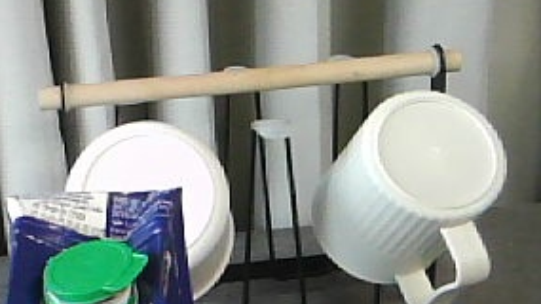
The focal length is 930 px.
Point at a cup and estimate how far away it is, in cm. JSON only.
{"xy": [420, 171], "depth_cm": 47.1}
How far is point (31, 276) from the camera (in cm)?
30.2
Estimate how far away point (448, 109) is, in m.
0.486
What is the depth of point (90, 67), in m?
0.622
